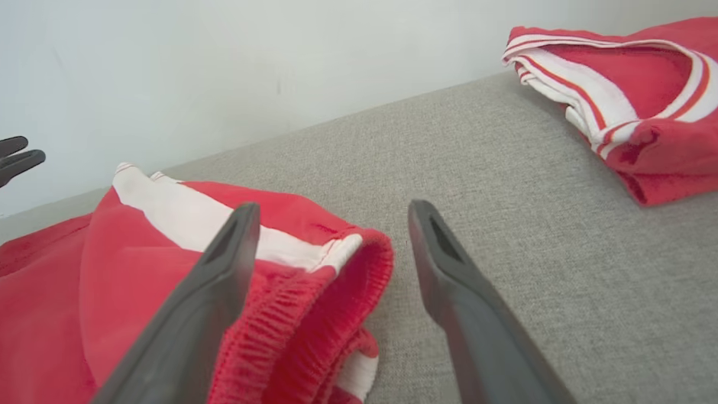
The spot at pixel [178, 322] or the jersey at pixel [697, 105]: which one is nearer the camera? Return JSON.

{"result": "spot at pixel [178, 322]"}

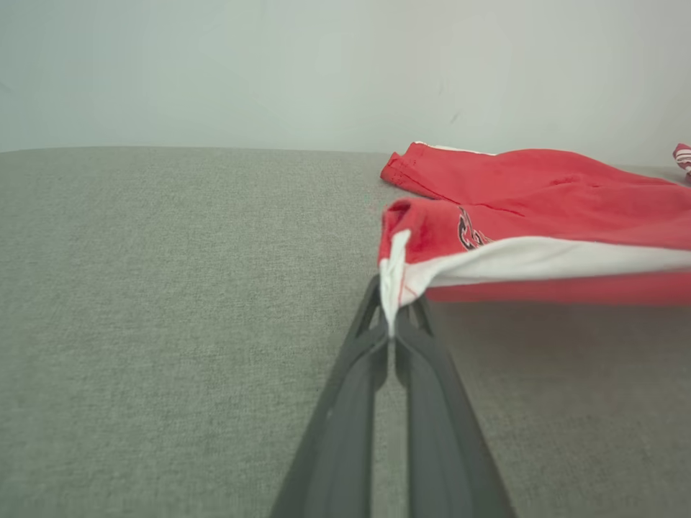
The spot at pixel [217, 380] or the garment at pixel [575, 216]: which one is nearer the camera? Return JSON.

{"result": "spot at pixel [217, 380]"}

